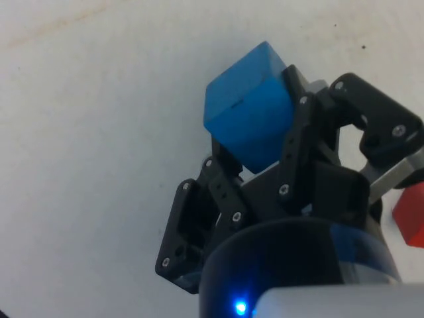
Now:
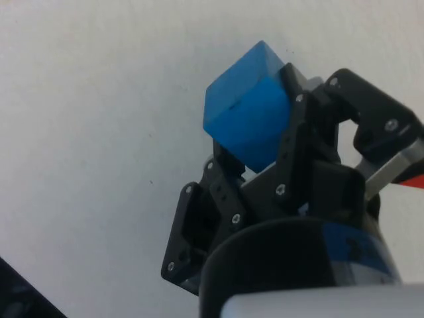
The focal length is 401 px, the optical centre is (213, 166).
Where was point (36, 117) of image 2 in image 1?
[36, 165]
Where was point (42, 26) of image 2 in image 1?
[48, 74]
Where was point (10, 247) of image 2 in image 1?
[1, 293]
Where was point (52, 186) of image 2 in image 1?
[50, 234]
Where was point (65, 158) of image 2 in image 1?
[66, 207]
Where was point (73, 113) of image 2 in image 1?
[79, 163]
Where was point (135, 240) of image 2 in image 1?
[138, 288]
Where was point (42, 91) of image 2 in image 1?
[45, 139]
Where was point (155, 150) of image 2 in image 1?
[166, 201]
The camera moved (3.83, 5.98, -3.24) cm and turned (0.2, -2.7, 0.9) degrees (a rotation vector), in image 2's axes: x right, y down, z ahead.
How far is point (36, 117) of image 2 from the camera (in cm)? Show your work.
Match in image 1: (36, 165)
Lens distortion: small
Without the rotation = (36, 165) rotated by (-0.2, 2.7, -0.9) degrees = (58, 169)
Disparity in y = 169 - 117 = 52 px
Pixels from centre = 169 - 166 = 3 px
Depth = (focal length * move down - pixels from centre * move ahead) / disparity = (401 * 5.98 - 3 * (-3.24)) / 52 = (2397.98 - (-9.72)) / 52 = 2407.7 / 52 = 46.3 cm
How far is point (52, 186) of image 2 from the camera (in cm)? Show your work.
Match in image 1: (50, 234)
Lens distortion: small
Without the rotation = (50, 234) rotated by (-0.2, 2.7, -0.9) degrees = (73, 237)
Disparity in y = 237 - 186 = 51 px
Pixels from centre = 237 - 166 = 71 px
Depth = (focal length * move down - pixels from centre * move ahead) / disparity = (401 * 5.98 - 71 * (-3.24)) / 51 = (2397.98 - (-230.04)) / 51 = 2628.02 / 51 = 51.5 cm
